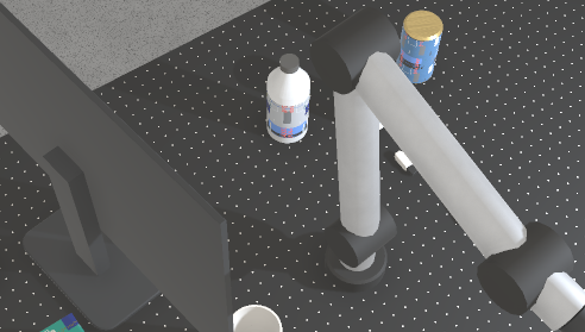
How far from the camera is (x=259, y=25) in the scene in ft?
5.857

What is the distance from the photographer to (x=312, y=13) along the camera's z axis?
180.4cm

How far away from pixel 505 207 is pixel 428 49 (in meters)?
0.608

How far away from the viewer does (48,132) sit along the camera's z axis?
1.301 metres

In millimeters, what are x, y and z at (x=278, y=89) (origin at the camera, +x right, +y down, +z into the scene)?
(-21, -119, 1543)

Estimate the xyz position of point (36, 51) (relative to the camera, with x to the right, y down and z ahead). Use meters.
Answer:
(-0.289, -0.128, 1.115)

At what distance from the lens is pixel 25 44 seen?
1.131 metres

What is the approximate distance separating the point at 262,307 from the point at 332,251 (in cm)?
16.4

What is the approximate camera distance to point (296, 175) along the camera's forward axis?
1613 mm

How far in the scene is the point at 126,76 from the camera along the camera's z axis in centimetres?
171.4

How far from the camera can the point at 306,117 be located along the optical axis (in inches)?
63.58

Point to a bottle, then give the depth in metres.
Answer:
[288, 100], 1.548 metres

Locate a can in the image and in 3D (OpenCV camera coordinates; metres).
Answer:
[420, 45], at (0.211, -0.198, 1.633)

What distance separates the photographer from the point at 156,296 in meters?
1.485

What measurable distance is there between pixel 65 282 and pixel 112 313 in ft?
0.296
